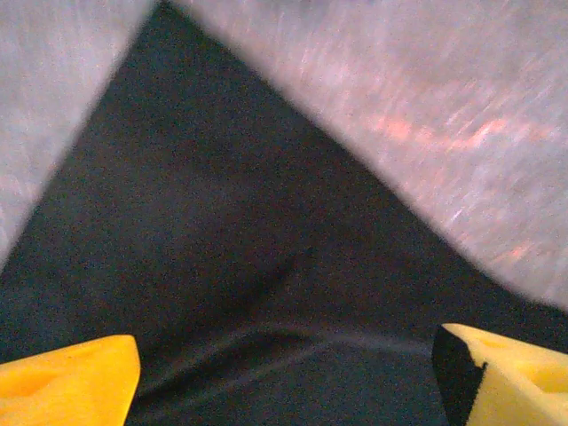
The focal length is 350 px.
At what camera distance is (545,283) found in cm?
31.6

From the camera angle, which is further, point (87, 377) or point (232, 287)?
point (232, 287)

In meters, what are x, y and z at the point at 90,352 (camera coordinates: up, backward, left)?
(-0.031, -0.078, 0.043)

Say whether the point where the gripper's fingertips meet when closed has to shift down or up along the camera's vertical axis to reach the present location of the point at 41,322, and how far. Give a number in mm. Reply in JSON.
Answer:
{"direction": "down", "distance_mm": 22}

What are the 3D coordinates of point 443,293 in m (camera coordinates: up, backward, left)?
(-0.061, -0.268, -0.126)

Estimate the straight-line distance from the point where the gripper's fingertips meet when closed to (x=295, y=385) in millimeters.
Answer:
166

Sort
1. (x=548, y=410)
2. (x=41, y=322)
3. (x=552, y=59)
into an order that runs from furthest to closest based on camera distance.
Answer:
1. (x=552, y=59)
2. (x=41, y=322)
3. (x=548, y=410)

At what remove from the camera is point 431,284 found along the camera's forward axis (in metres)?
0.26

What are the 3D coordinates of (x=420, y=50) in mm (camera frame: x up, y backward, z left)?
(110, -232, -94)

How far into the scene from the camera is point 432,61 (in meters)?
0.24

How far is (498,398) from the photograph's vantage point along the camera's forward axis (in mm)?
66

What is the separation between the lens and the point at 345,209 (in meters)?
0.23

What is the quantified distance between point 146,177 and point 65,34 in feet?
0.25

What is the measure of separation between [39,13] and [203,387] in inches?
8.49

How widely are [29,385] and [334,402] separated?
224 millimetres

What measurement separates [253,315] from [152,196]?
0.10 meters

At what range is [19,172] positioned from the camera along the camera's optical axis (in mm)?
166

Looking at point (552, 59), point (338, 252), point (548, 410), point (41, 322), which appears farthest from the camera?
point (552, 59)

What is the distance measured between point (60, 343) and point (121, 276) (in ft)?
0.15

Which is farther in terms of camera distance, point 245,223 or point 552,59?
point 552,59

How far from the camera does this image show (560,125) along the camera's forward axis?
0.29 metres

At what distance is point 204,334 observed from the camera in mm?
209

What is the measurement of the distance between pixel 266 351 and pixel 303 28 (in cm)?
20.0

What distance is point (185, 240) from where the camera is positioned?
0.20 meters

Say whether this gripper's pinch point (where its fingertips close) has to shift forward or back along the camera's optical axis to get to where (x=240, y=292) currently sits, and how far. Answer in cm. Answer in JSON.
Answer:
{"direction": "forward", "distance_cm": 11.9}

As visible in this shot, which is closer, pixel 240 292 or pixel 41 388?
pixel 41 388

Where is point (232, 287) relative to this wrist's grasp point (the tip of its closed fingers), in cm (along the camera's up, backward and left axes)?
(-0.9, -11.7, 2.9)
